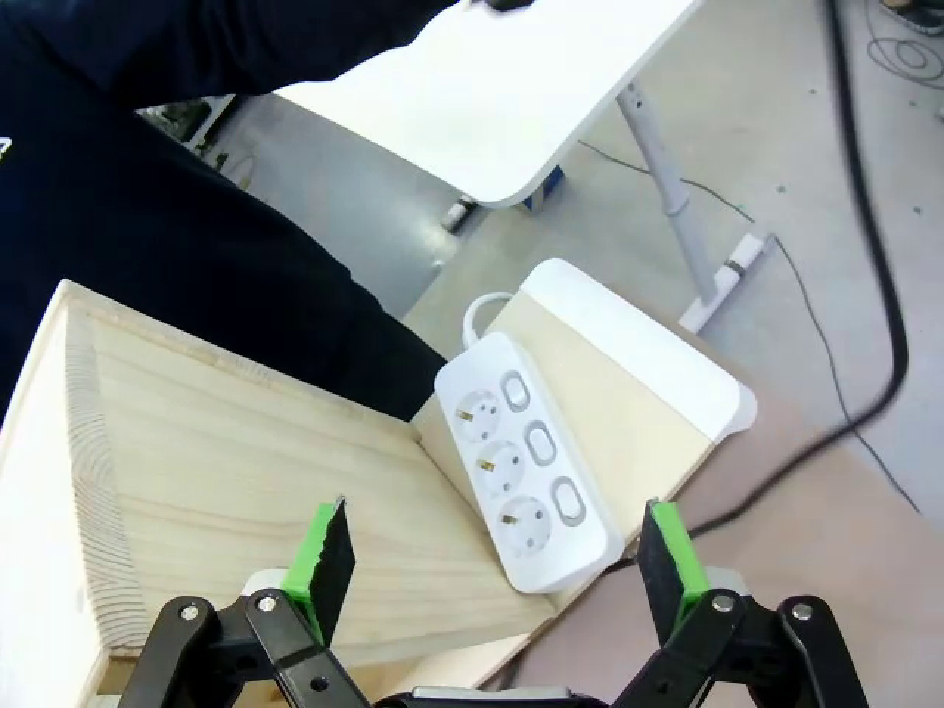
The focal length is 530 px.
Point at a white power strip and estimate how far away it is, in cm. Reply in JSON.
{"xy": [555, 534], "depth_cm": 30.6}
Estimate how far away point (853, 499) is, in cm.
29.2
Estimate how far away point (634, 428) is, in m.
0.342
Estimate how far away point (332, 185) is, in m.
2.712
